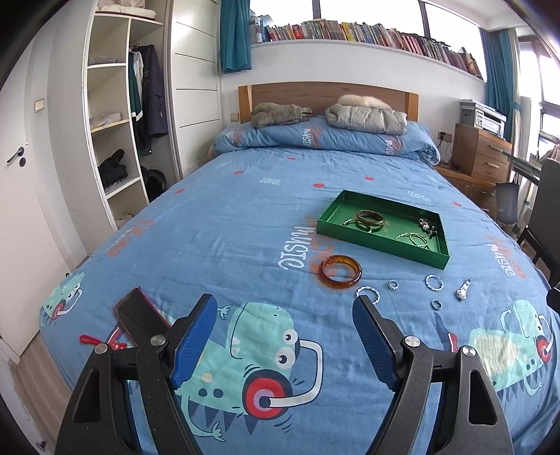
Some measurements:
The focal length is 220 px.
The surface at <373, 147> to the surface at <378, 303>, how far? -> roughly 1201 mm
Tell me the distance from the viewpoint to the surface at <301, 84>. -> roughly 1462 mm
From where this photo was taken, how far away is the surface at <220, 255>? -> roughly 430 mm
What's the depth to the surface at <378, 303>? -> roughly 310 mm
